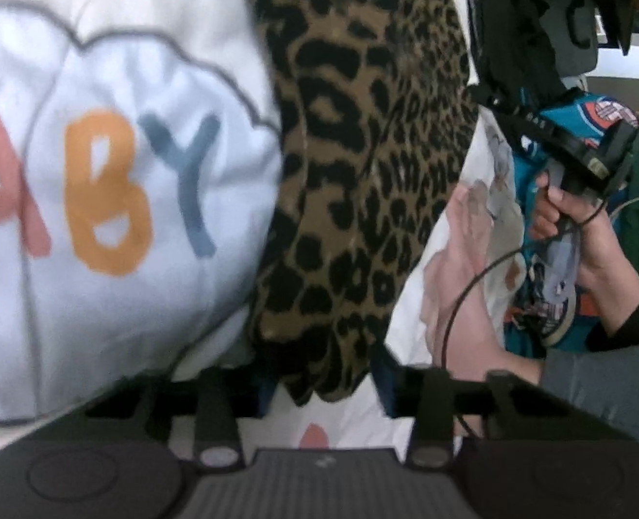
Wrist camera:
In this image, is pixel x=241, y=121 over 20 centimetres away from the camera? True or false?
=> false
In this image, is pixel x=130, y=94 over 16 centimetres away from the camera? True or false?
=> false
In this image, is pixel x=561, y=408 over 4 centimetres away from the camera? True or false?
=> true
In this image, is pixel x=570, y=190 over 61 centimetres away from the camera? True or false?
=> false
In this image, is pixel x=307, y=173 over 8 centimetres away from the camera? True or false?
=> true
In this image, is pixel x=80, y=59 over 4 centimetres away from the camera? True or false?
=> true
